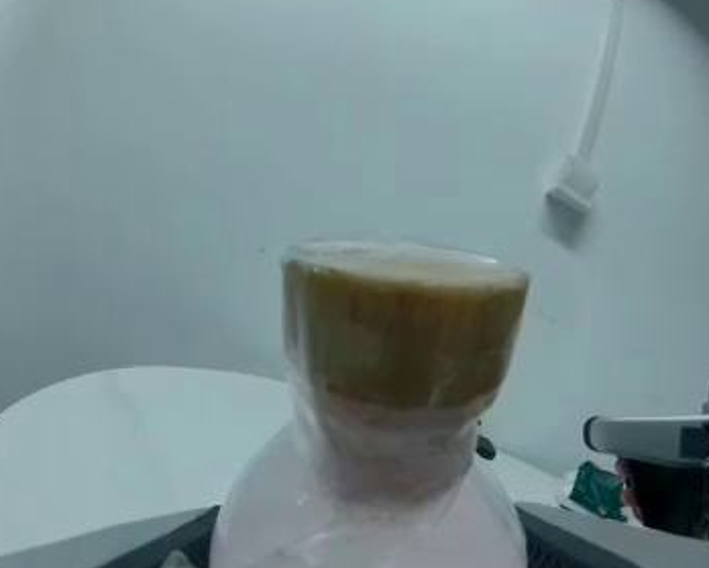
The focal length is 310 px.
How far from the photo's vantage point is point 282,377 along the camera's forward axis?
2.025ft

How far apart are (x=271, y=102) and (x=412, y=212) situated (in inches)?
14.69

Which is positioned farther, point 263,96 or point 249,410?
point 263,96

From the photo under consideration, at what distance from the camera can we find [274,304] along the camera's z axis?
2.042ft

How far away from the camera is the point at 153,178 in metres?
0.642

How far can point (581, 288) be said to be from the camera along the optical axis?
22.77 inches

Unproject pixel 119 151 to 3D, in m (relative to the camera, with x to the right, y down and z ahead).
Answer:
(-0.560, -0.347, 0.648)

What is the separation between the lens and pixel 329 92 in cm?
61.3

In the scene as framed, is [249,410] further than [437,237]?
No

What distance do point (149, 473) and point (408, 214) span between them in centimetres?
57.7

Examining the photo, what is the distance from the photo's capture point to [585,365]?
57.6cm

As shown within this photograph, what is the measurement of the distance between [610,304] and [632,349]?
0.137 metres

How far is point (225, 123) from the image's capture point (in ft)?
2.060

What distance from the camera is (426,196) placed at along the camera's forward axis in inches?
23.66

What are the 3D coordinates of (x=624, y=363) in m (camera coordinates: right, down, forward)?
(0.642, 0.155, 0.569)

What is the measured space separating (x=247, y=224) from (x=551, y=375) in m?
0.723

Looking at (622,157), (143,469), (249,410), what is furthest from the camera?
(622,157)
